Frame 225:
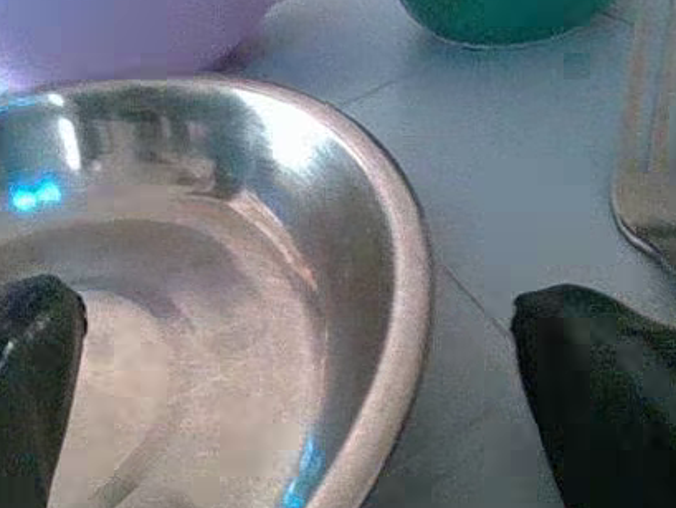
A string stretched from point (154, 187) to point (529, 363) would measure 10 cm.
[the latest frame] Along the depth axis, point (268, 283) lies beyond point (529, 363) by 4 cm.
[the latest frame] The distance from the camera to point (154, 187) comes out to 17 cm.
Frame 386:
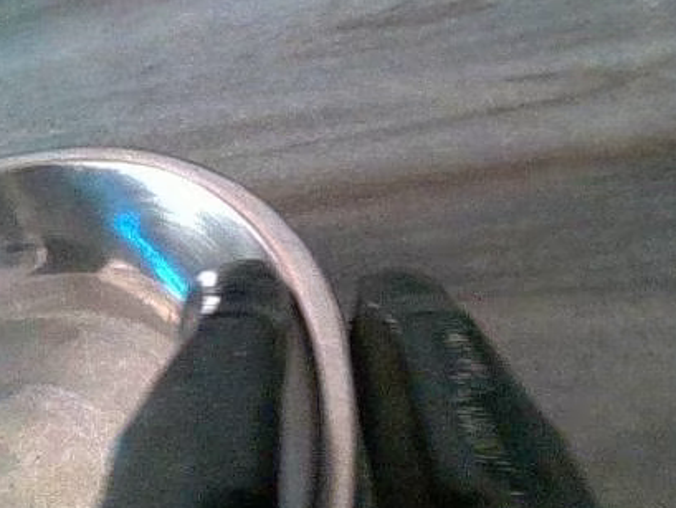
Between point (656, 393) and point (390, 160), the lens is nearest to point (656, 393).
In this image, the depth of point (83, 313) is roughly 15 cm.
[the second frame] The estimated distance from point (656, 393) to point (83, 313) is 12 cm.
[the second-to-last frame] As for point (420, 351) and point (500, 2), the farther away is point (500, 2).
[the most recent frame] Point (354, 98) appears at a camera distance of 17 cm.
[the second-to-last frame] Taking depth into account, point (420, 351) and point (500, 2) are 14 cm apart.
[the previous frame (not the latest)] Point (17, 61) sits 19 cm from the camera.
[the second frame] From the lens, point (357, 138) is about 16 cm away.
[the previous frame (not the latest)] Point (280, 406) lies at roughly 12 cm from the camera.
